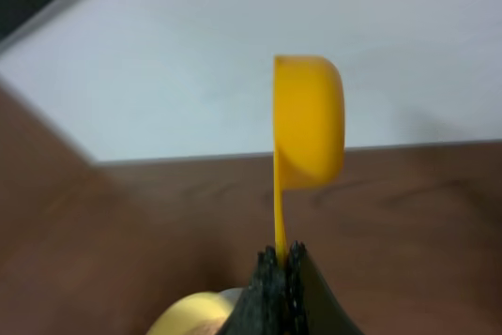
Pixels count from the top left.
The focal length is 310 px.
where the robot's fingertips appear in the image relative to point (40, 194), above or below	Below.
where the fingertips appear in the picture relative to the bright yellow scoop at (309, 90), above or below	Below.
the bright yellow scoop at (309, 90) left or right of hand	Right.
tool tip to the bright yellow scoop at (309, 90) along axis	0.046 m.
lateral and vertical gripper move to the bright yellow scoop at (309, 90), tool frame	0.013 m right, 0.049 m up.
